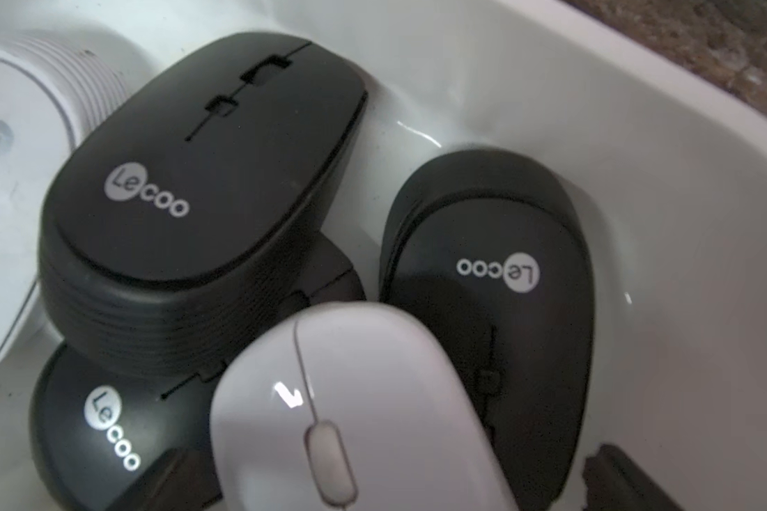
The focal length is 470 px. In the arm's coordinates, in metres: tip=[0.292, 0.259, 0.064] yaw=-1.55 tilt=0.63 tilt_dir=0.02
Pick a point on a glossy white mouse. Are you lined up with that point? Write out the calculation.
Glossy white mouse: pixel (350, 370)
Going straight down, the gripper lands at: (386, 476)
Gap right in the image: about -0.008 m
Gap up in the image: about 0.020 m
Image right, in the arm's axes = (cos(yaw), sin(yaw)) = (cos(-1.55), sin(-1.55)) = (0.021, -1.000)
Image up, in the arm's axes = (-sin(yaw), cos(yaw)) = (1.000, 0.021)
Move = gap right * image right + gap up * image up = -0.008 * (0.021, -1.000) + 0.020 * (1.000, 0.021) = (0.020, 0.008) m
Target = tip + move = (0.292, 0.259) + (0.020, 0.008) = (0.312, 0.267) m
Distance to move = sqrt(0.020^2 + 0.008^2) = 0.022 m
Lined up (within 0.02 m)? 0.022 >= 0.02, so no
